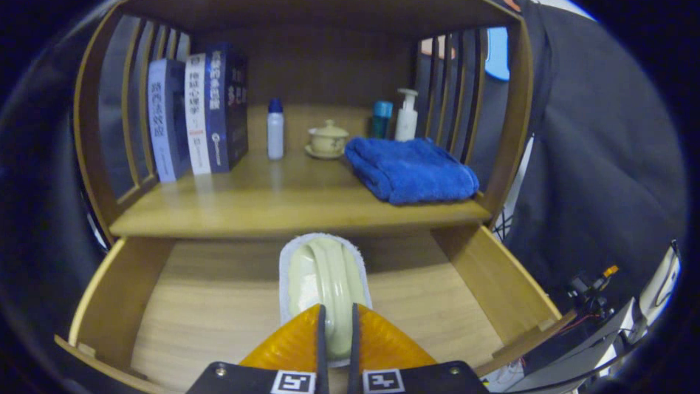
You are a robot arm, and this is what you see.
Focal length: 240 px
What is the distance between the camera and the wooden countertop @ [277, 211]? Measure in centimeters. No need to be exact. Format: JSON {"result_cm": 28}
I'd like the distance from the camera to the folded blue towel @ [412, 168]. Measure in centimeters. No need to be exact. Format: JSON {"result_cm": 33}
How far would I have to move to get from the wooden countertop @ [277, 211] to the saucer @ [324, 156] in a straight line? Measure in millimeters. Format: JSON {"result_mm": 223}
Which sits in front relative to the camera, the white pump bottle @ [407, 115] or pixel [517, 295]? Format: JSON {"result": "pixel [517, 295]"}
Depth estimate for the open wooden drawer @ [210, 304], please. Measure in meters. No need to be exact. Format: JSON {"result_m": 0.25}
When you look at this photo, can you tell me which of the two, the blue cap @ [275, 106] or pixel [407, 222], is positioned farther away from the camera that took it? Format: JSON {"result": "blue cap @ [275, 106]"}
